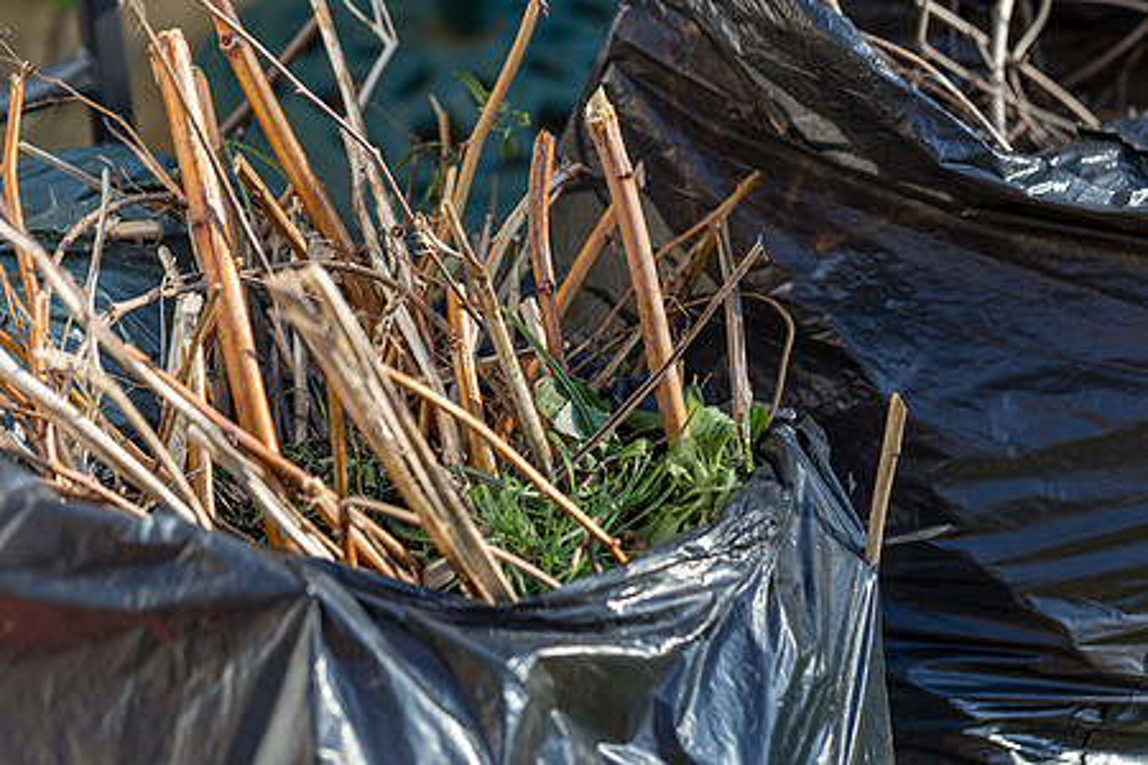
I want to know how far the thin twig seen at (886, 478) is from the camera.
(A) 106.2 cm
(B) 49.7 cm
(A)

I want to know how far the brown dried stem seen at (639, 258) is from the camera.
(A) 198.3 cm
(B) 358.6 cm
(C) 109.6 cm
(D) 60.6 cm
(C)

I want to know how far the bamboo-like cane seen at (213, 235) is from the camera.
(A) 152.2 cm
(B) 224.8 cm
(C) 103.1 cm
(C)

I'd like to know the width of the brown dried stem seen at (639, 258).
1.7 cm

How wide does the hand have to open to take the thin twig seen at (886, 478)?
0.8 cm

